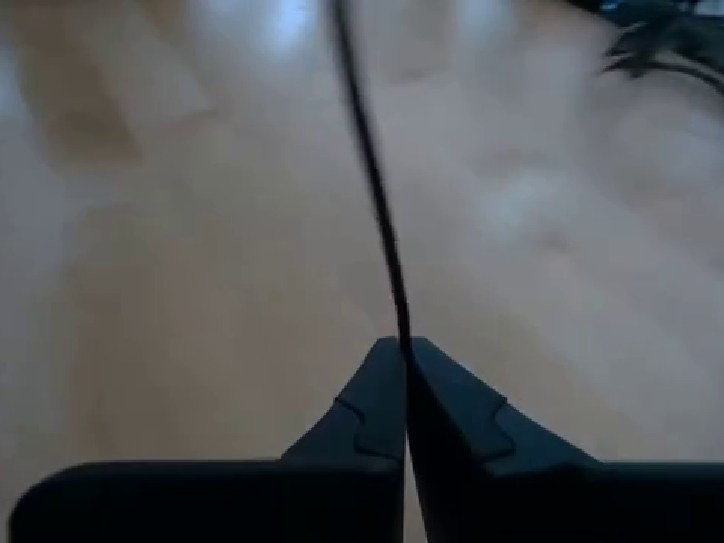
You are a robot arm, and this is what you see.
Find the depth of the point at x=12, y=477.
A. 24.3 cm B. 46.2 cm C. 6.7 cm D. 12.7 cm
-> D
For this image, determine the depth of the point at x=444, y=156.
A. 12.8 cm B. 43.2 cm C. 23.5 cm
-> C
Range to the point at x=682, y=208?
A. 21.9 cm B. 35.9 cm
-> A
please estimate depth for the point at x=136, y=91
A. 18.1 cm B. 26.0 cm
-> B
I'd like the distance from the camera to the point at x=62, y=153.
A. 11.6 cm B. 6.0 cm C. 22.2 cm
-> C
